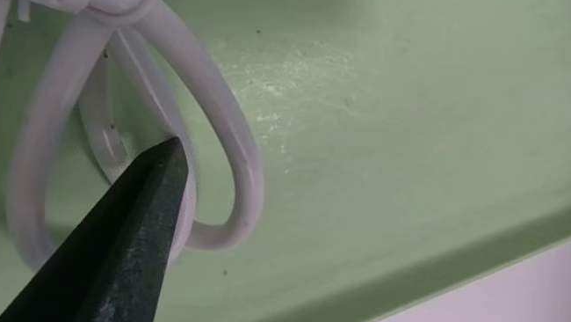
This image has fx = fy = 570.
Seen from the camera, the spot at pixel (x=253, y=47) lies at a depth of 0.145 m.
As for the spot at pixel (x=89, y=204) and the spot at pixel (x=540, y=62), the farther away is the spot at pixel (x=540, y=62).
The depth of the spot at pixel (x=300, y=166) is 0.166 m.
Depth-wise, of the spot at pixel (x=64, y=286) and the spot at pixel (x=513, y=203), the nearer is the spot at pixel (x=64, y=286).
